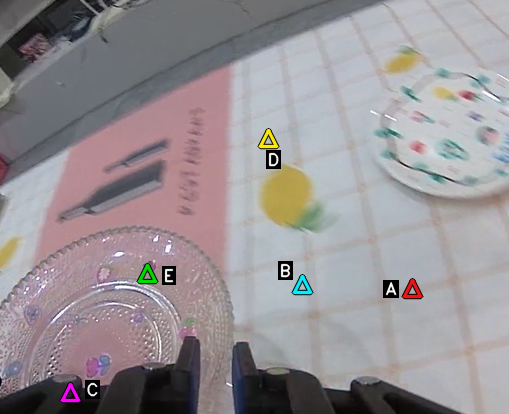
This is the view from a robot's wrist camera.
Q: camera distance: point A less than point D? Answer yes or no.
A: Yes.
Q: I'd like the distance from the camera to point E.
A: 189 millimetres.
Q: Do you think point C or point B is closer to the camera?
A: Point C.
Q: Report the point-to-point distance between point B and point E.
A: 141 millimetres.
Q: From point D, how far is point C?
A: 355 millimetres.
